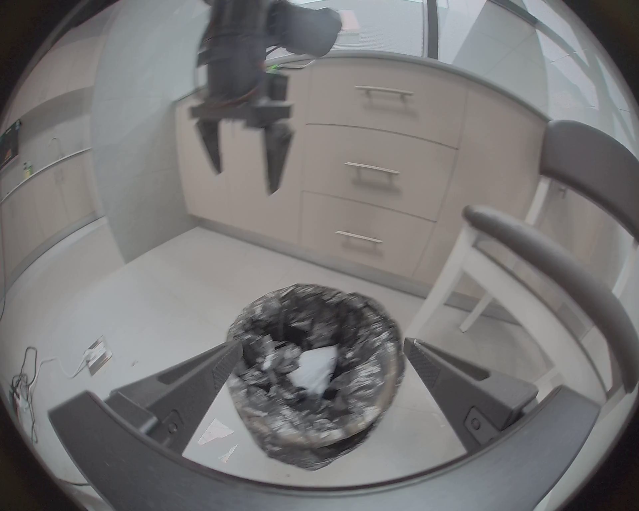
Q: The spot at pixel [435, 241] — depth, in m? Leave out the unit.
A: 0.49
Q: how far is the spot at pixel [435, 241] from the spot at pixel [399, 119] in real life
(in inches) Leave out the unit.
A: 15
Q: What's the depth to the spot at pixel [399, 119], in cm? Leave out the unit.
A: 36
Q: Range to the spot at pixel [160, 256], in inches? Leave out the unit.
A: 27
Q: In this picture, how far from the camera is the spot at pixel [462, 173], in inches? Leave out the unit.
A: 14
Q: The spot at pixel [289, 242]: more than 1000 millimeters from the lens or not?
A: no
